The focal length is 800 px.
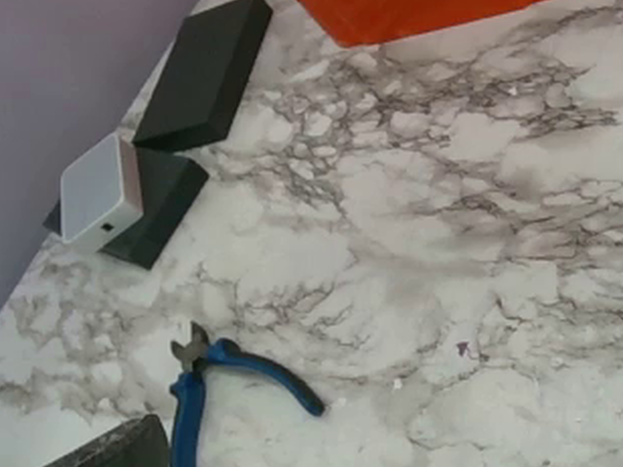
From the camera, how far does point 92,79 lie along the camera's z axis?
0.895 metres

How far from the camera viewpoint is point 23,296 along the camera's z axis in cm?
79.3

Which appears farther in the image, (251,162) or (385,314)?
(251,162)

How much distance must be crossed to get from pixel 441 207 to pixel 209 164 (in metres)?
0.266

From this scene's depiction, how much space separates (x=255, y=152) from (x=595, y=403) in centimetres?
39.1

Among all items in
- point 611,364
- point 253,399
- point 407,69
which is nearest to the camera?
point 611,364

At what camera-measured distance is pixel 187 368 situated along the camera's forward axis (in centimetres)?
56.6

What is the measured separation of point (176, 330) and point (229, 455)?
0.136 meters

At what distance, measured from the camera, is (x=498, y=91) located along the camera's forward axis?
55.7cm

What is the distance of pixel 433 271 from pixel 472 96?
14.5 centimetres

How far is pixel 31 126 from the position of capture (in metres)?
0.859

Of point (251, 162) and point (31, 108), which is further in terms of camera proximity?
point (31, 108)

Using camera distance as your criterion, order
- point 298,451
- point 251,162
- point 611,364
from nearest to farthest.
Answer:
point 611,364 → point 298,451 → point 251,162

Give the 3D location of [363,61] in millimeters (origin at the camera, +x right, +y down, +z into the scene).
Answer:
(44, -140, 674)

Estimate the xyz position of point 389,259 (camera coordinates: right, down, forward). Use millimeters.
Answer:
(52, 18, 531)

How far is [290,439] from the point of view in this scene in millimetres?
496

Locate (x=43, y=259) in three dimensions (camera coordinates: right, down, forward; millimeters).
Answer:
(-256, 28, 809)

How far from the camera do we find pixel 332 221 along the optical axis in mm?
585

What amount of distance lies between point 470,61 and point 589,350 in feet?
0.879

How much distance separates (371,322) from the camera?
50.9 centimetres

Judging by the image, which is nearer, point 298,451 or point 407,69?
point 298,451

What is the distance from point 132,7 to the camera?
3.006ft

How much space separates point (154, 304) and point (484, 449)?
0.337m
